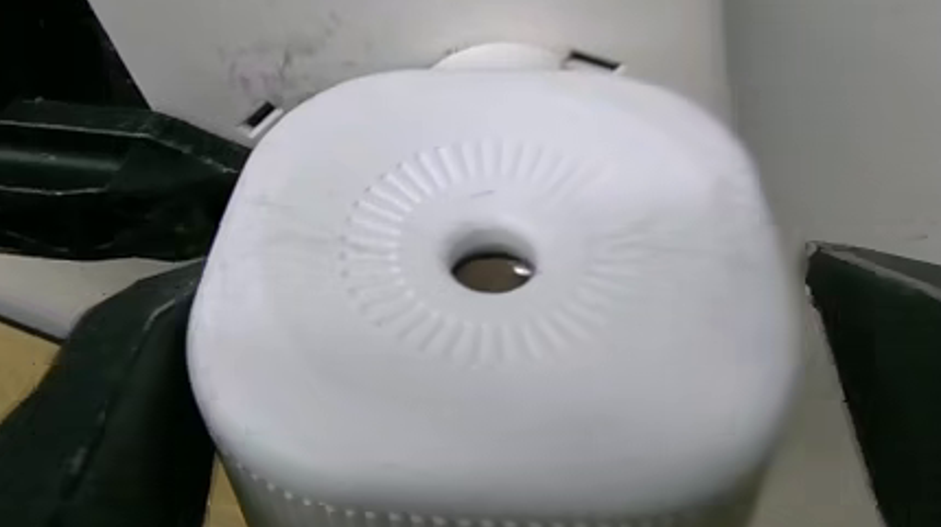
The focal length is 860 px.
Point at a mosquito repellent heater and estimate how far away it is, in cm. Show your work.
Position in the image: (493, 331)
Endpoints: (201, 275), (765, 474)
Apparent span = √((765 − 201)² + (474 − 275)²) = 598 px
True span ≈ 5.2 cm
Depth = focal length × true span ÷ apparent span = 860 × 5.2 ÷ 598 = 7.5 cm
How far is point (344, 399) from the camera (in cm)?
7.2
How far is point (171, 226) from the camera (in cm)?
12.9
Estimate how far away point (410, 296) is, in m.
0.078
